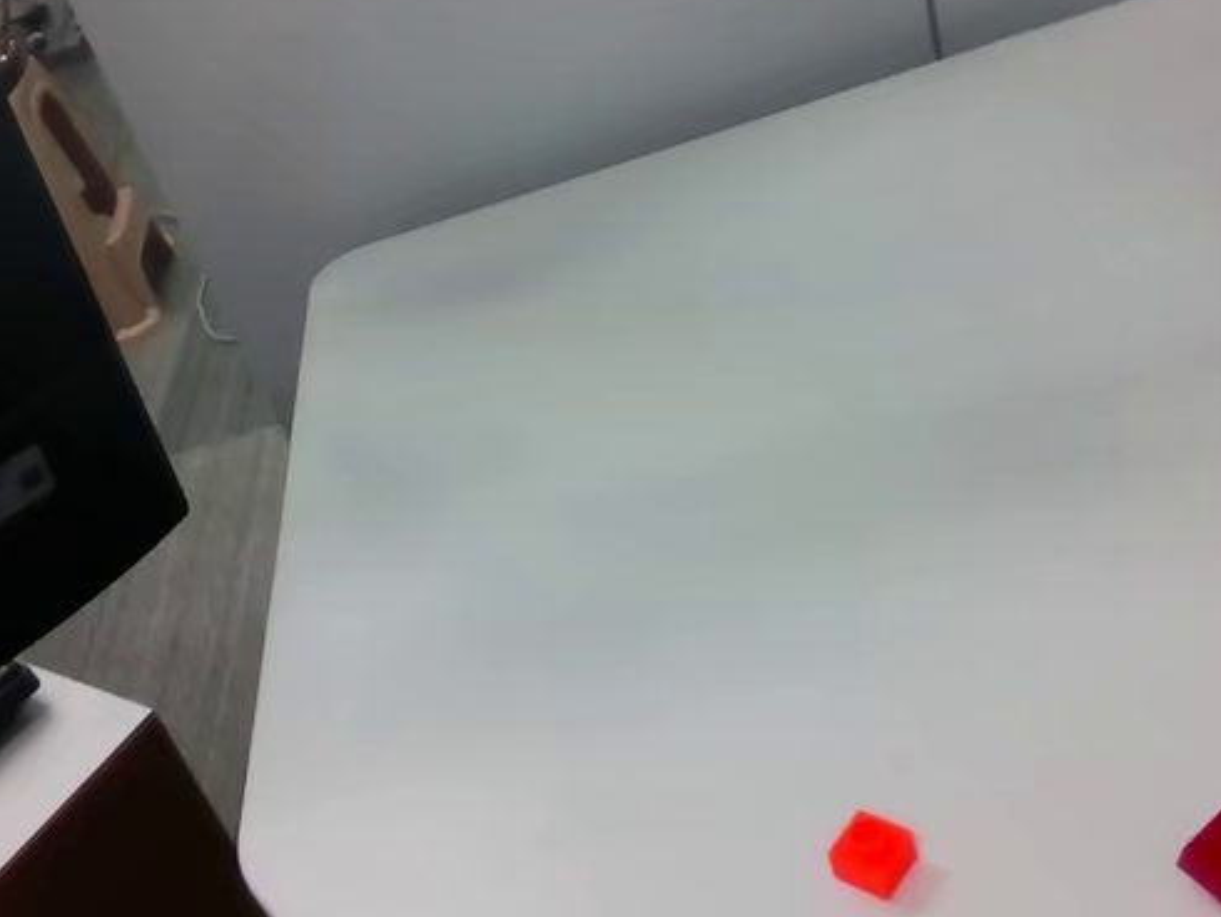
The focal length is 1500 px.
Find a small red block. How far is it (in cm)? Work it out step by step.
Pixel: (873, 850)
Endpoints: (840, 837), (907, 871)
Apparent span = sqrt((907 - 840)^2 + (871 - 837)^2) = 75 px
True span: about 1.8 cm
Distance = focal length * true span / apparent span = 1500 * 1.8 / 75 = 36.0 cm
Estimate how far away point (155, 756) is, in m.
0.823
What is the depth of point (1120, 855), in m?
0.360
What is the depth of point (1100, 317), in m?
0.527
